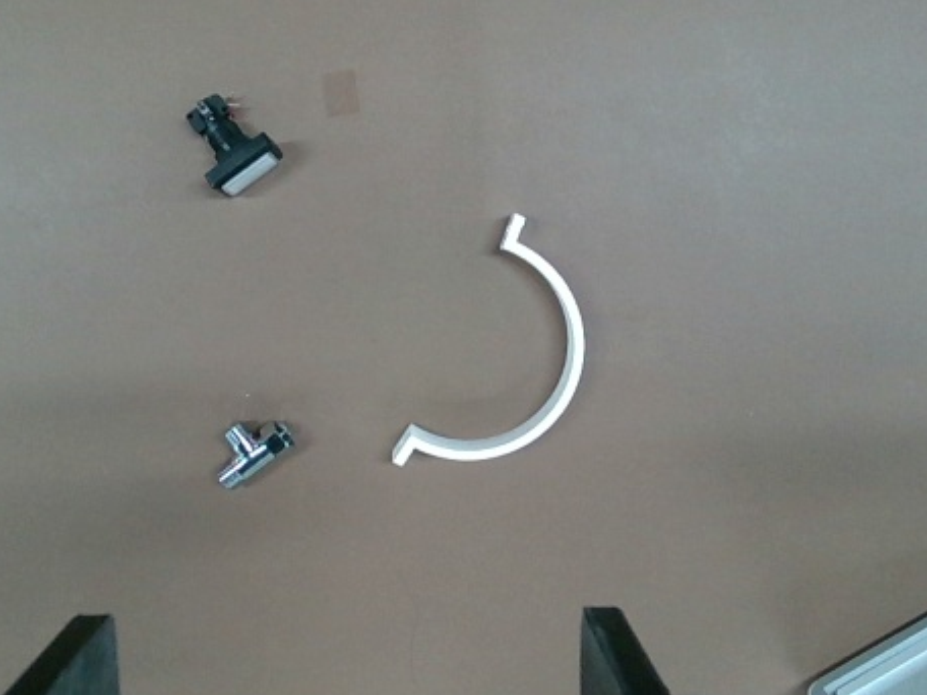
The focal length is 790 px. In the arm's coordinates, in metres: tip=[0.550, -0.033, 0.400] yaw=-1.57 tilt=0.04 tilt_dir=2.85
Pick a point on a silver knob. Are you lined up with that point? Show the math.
Silver knob: pixel (255, 450)
Where the gripper would land: (395, 347)
Offset right in the image: about -0.100 m
Offset up in the image: about -0.070 m
Image right, in the arm's axes = (cos(yaw), sin(yaw)) = (cos(-1.57), sin(-1.57)) = (0.001, -1.000)
Image up, in the arm's axes = (-sin(yaw), cos(yaw)) = (1.000, 0.001)
Move = offset right * image right + offset up * image up = -0.100 * (0.001, -1.000) + (-0.070) * (1.000, 0.001) = (-0.070, 0.100) m
New position = tip + move = (0.550, -0.033) + (-0.070, 0.100) = (0.480, 0.067) m
Length of the move = sqrt((-0.070)^2 + 0.100^2) = 0.122 m
Lined up (within 0.02 m)? 0.122 >= 0.02, so no
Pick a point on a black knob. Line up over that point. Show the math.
Black knob: pixel (234, 155)
Where the gripper would land: (395, 347)
Offset right in the image: about -0.105 m
Offset up in the image: about 0.135 m
Image right, in the arm's axes = (cos(yaw), sin(yaw)) = (cos(-1.57), sin(-1.57)) = (0.001, -1.000)
Image up, in the arm's axes = (-sin(yaw), cos(yaw)) = (1.000, 0.001)
Move = offset right * image right + offset up * image up = -0.105 * (0.001, -1.000) + 0.135 * (1.000, 0.001) = (0.135, 0.105) m
New position = tip + move = (0.550, -0.033) + (0.135, 0.105) = (0.685, 0.072) m
Length of the move = sqrt(0.135^2 + 0.105^2) = 0.171 m
Already lined up (within 0.02 m)? 0.171 >= 0.02, so no
